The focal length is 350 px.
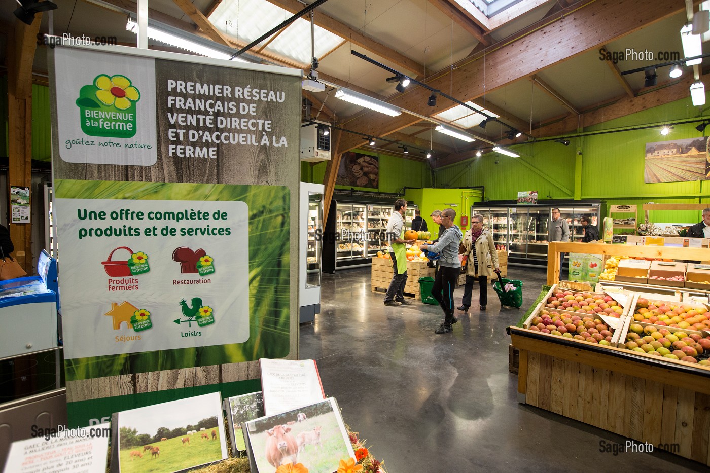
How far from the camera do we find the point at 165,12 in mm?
5402

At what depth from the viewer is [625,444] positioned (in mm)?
2566

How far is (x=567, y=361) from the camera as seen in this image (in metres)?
2.88

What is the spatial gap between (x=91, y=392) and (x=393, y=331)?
164 inches

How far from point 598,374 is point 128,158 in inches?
133

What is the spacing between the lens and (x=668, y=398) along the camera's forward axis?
248 centimetres

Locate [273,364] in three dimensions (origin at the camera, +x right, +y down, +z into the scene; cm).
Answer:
(-31, 48, 132)

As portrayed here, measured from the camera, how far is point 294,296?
1.47 metres

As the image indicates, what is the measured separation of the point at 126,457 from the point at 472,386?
10.3ft

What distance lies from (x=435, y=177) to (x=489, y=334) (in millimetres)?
12238

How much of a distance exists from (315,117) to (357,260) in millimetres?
4943

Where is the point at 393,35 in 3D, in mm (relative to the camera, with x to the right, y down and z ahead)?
(724, -3756, 6527)

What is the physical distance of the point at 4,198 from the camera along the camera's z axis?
248 inches

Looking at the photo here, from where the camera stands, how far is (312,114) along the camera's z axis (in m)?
9.44

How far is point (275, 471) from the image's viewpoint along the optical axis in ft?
3.34

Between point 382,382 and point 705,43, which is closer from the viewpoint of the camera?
point 382,382

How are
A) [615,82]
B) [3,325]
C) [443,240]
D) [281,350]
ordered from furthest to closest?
1. [615,82]
2. [443,240]
3. [3,325]
4. [281,350]

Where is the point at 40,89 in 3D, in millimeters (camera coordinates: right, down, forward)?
(-6201, -2888, 6895)

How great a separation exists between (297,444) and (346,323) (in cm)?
440

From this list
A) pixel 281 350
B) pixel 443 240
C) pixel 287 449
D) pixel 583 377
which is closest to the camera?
pixel 287 449

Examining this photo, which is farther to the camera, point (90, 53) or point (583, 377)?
point (583, 377)

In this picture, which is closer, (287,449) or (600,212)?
(287,449)

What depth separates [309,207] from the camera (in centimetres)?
518
